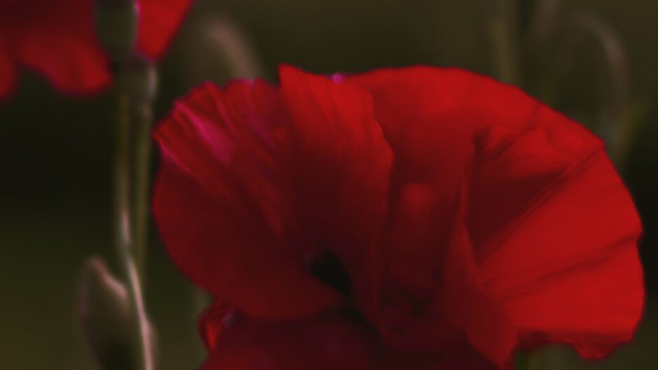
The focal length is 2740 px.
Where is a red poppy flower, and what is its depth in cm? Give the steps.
Location: (397, 257)
Edges: (157, 189), (636, 322)
Size in pixels = √((636 - 157)² + (322 - 189)²) = 497 px
Real size ≈ 7.0 cm
Depth = focal length × real size / size in pixels = 2740 × 7.0 / 497 = 38.6 cm
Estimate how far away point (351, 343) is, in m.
0.39
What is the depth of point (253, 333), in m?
0.38
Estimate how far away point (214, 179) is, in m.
0.39
